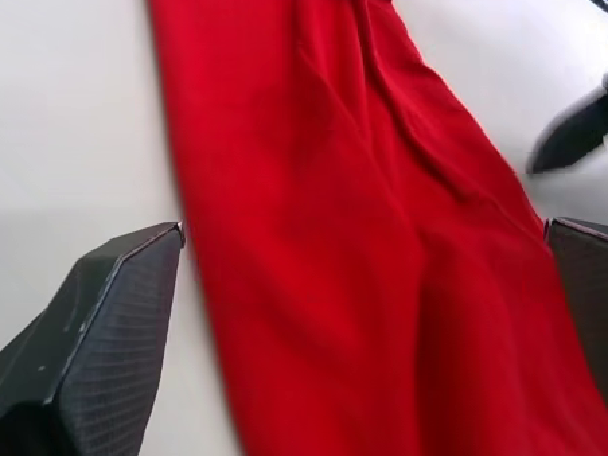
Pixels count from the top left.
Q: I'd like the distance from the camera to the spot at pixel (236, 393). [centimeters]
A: about 14.2 centimeters
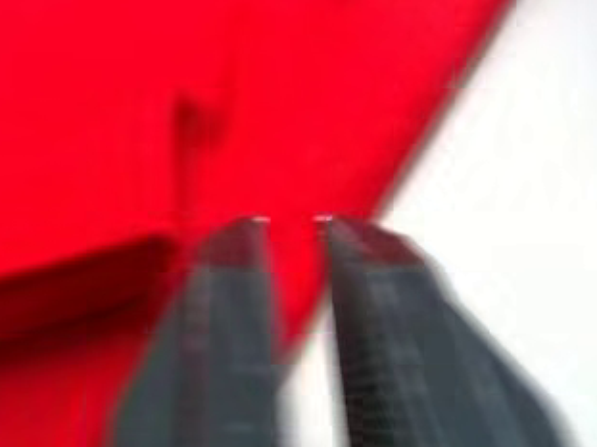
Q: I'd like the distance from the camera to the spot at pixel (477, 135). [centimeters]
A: about 16.6 centimeters
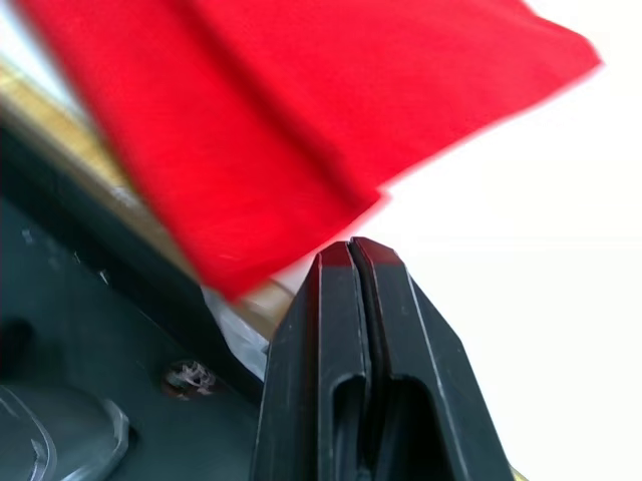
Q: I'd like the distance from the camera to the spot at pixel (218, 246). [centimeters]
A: about 10.1 centimeters
